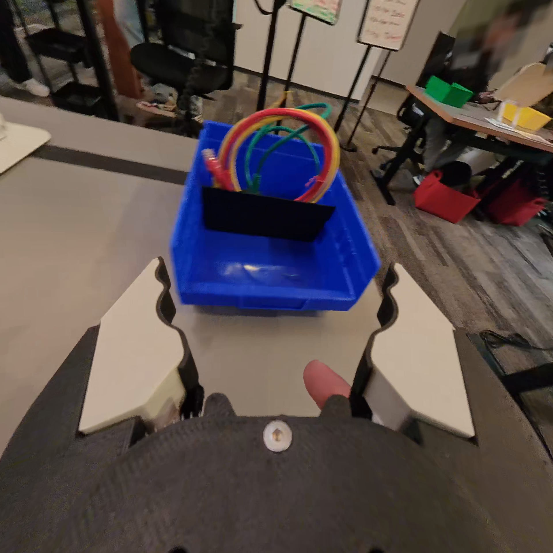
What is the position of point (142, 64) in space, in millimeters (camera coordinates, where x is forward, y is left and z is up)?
(1327, 767, 1213)

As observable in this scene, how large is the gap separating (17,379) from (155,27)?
88.50 inches

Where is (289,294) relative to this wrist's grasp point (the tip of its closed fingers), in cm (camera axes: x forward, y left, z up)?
(10.9, -1.4, -3.5)

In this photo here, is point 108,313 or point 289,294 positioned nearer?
point 108,313

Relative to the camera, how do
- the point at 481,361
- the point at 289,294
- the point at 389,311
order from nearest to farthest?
the point at 481,361, the point at 389,311, the point at 289,294

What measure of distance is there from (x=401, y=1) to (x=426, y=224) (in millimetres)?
1474

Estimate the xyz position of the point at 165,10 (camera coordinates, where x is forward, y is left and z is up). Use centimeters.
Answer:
(143.8, 69.0, 164.9)

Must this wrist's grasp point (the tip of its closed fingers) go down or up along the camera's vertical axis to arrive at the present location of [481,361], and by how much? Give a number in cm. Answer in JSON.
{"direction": "down", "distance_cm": 4.1}

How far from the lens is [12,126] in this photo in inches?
15.88

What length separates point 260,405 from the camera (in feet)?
0.769

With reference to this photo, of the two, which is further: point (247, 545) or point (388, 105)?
point (388, 105)

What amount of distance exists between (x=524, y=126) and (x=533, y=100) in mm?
333

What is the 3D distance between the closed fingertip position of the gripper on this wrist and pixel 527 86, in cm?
252.7

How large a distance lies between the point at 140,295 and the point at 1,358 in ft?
0.772

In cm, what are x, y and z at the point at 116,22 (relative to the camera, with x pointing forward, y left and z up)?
(179.3, 123.5, 196.0)

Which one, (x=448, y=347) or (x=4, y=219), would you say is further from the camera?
(x=4, y=219)

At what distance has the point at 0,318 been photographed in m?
0.229

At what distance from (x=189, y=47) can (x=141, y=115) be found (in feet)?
2.523

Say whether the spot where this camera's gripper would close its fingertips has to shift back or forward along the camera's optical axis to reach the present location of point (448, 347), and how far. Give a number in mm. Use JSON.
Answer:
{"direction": "back", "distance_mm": 77}

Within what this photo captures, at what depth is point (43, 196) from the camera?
1.090ft

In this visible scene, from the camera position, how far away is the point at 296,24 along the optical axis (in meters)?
3.158

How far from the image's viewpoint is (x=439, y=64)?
2048mm

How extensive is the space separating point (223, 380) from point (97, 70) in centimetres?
217.4

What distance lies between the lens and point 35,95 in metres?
1.839

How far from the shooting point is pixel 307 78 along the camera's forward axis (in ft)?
12.003

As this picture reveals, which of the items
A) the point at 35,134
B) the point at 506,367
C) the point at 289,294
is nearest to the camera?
the point at 289,294

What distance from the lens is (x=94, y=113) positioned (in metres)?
1.766
